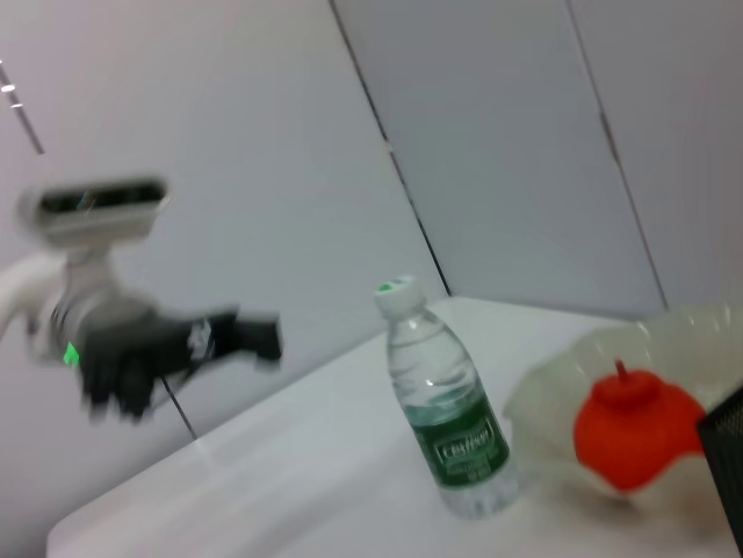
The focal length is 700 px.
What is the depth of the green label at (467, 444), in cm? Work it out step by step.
True span ≈ 5.7 cm
Edge pixels: (427, 463), (499, 430)
Span in the image = √((499 - 427)² + (463 - 430)²) = 79 px
Depth = focal length · true span / span in the image = 700 · 5.7 / 79 = 50.5 cm
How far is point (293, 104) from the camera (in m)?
0.910
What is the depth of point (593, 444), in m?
0.450
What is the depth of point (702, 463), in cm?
37.8
